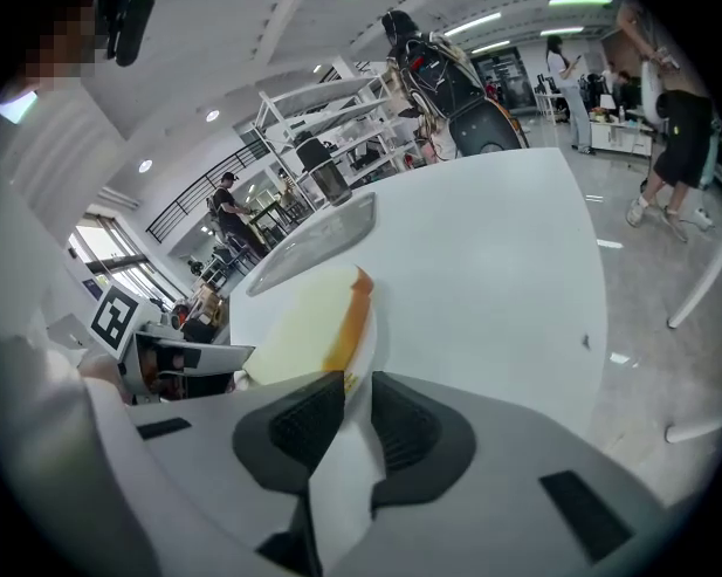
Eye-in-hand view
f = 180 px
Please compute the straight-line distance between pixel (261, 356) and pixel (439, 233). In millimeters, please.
about 221 mm
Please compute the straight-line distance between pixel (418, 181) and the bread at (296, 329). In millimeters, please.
about 382 mm
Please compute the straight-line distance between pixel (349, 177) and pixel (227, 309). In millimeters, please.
about 2712 mm
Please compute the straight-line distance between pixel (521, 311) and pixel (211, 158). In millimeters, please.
about 7528 mm
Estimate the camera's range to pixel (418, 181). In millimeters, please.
about 343 mm
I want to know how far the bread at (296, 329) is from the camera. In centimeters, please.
about 14 cm
